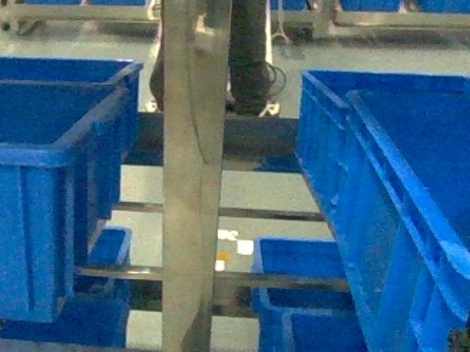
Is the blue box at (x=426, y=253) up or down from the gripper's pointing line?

You'd move down.

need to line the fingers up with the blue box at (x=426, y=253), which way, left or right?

Pretty sure it's right.

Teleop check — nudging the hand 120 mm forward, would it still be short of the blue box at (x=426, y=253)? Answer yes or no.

Yes

